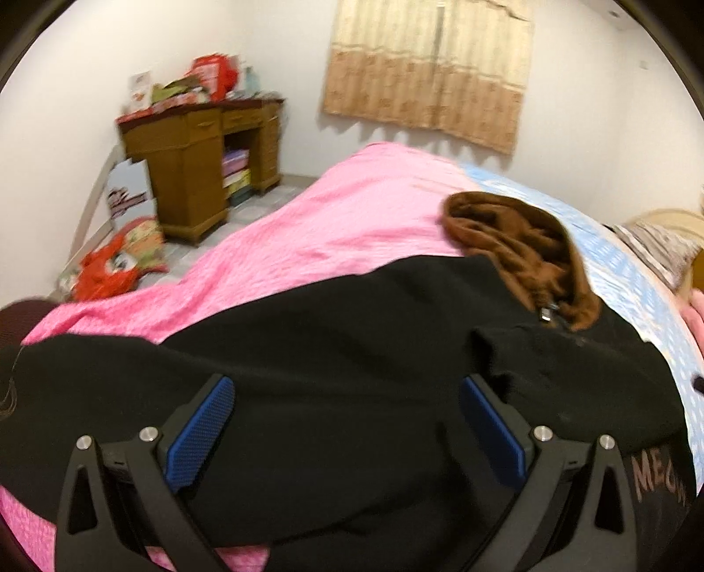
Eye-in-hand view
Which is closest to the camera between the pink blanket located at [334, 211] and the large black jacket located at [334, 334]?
The large black jacket
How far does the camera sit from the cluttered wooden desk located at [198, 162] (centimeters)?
About 105 cm
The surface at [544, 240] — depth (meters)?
About 0.30 m
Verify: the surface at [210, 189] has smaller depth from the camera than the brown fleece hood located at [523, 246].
No
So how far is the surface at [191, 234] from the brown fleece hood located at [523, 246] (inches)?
About 57 in
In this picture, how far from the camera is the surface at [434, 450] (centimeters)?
About 12 cm
